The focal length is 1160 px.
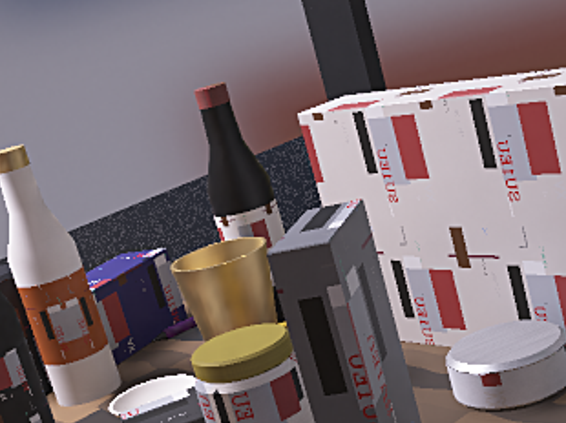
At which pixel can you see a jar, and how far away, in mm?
(256, 409), 727 mm

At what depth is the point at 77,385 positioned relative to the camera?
1.020m

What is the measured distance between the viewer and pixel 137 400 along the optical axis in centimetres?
96.7

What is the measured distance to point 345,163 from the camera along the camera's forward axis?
933mm

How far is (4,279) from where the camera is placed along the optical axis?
104.9 centimetres

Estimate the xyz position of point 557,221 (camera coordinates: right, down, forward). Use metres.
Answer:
(0.187, 0.007, 0.783)

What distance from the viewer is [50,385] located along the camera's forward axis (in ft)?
3.531

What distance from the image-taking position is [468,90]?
0.827 m

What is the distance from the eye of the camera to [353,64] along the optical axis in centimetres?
222.5

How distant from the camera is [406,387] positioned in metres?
0.691
